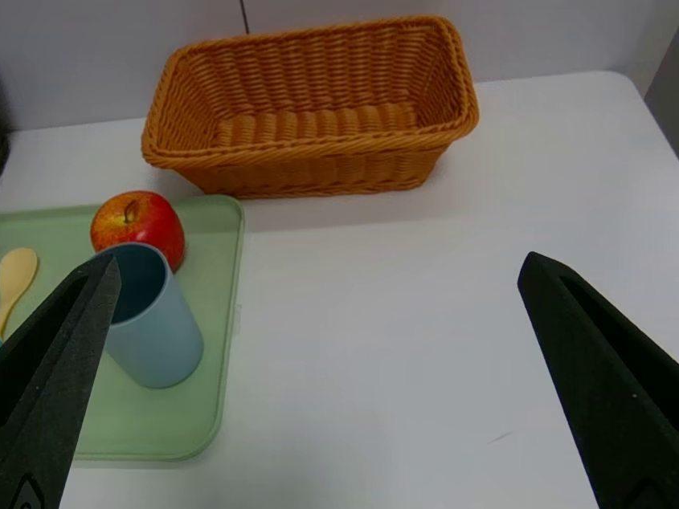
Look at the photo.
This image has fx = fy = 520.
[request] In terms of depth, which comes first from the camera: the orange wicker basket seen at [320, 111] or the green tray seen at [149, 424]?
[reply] green tray
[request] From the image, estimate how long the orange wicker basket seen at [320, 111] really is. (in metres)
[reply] 0.290
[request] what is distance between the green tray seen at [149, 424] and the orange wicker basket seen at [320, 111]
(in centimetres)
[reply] 38.7
